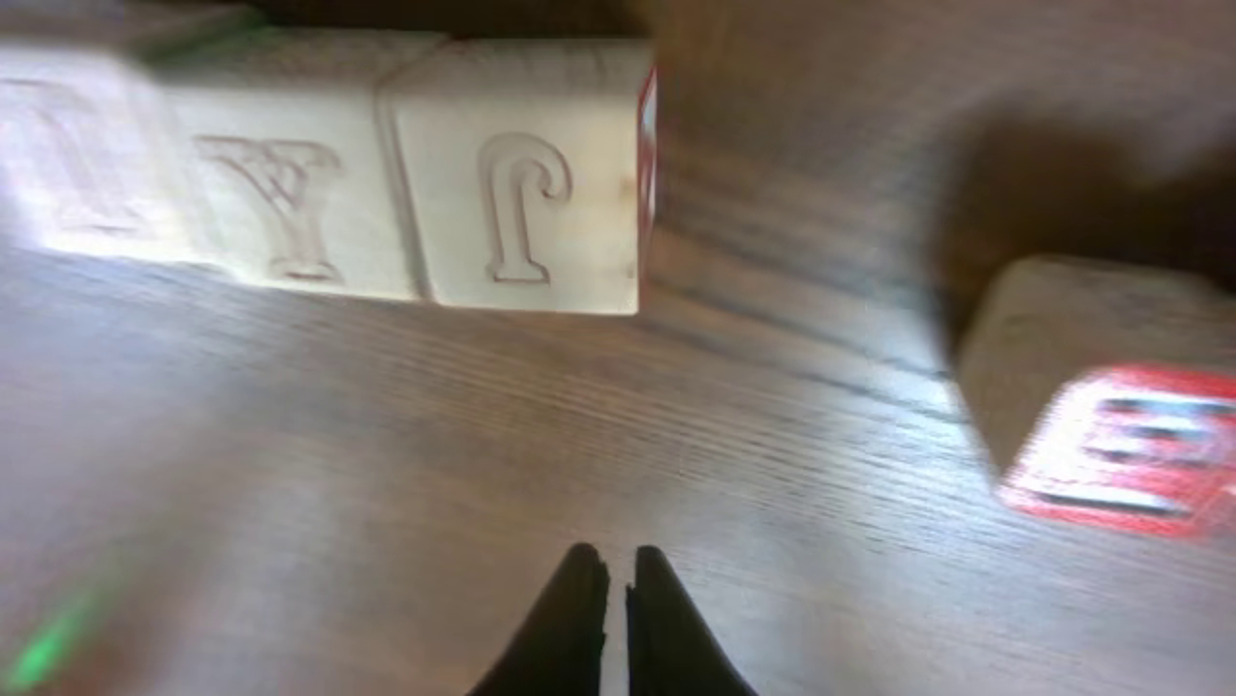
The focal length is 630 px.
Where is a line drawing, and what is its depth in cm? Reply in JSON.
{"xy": [516, 157], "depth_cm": 7.6}
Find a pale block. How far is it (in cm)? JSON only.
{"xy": [522, 115], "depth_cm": 7.3}
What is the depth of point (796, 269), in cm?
11.2
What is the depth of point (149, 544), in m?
0.197
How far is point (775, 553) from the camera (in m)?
0.158
